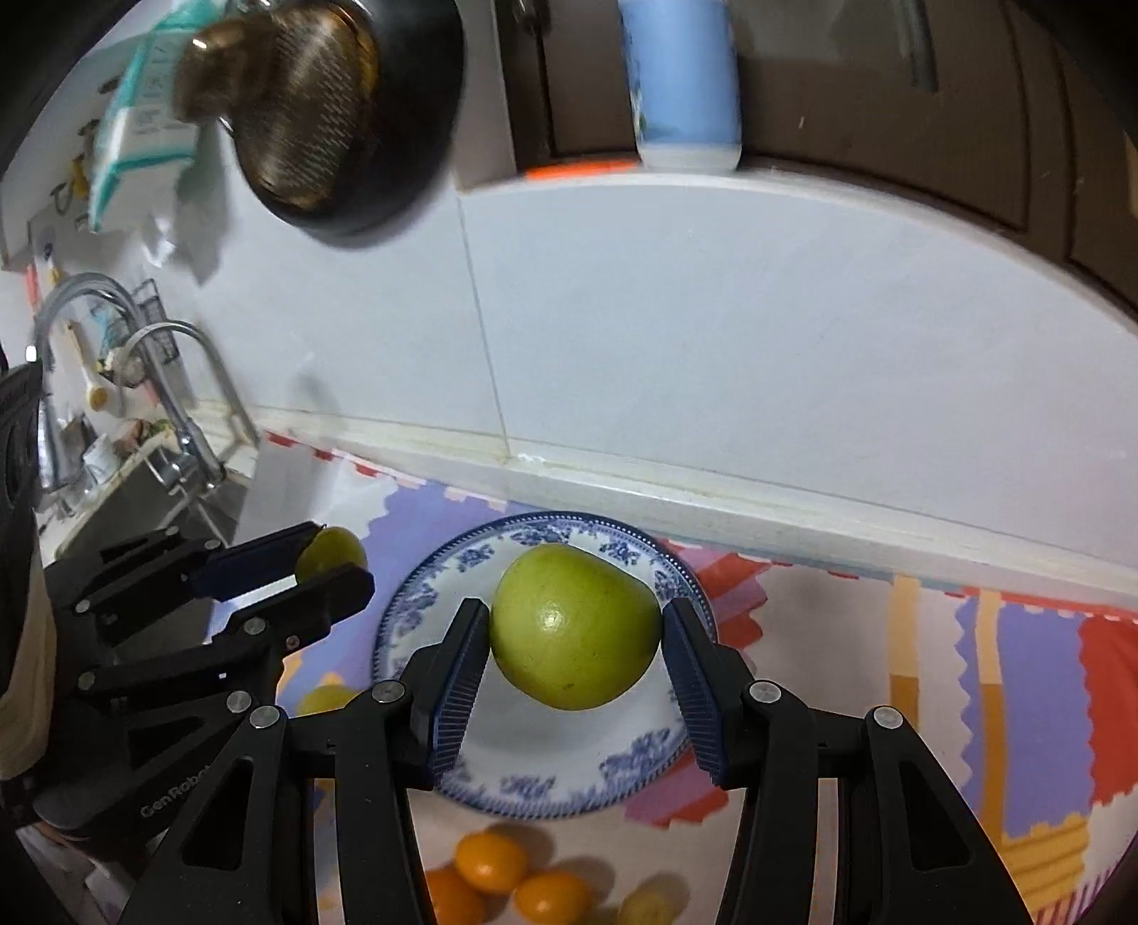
1. Width of the yellow-green fruit near (x=575, y=627) please. Use cm. Format: JSON
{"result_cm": 4.6}
2. what depth is the orange near (x=491, y=862) at
Use cm. Format: JSON
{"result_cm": 14.6}
3. how far is it the orange near (x=491, y=862) to the yellow-green fruit near (x=575, y=627)
Use cm. Format: JSON
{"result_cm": 14.9}
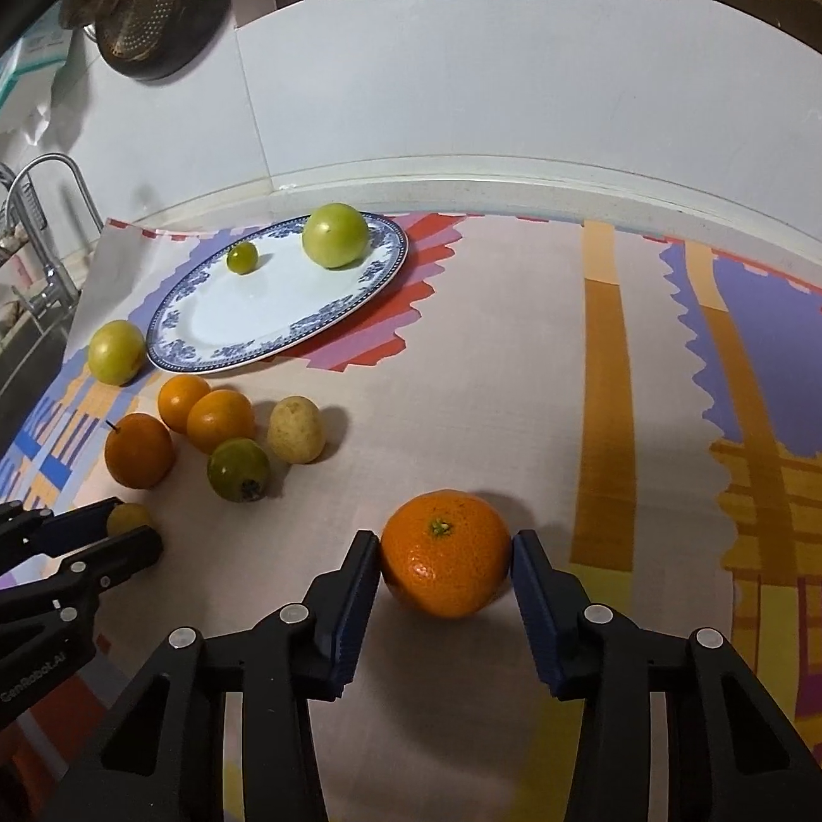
4. Width of the orange fruit near (x=444, y=543) please. Use cm. Format: JSON
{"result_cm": 3.8}
5. what depth is the yellow-green fruit near (x=297, y=441) at
Use cm. Format: JSON
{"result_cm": 15.0}
6. how far is it the yellow-green fruit near (x=297, y=441) to the little green fruit near (x=336, y=235)
Use cm. Format: JSON
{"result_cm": 16.6}
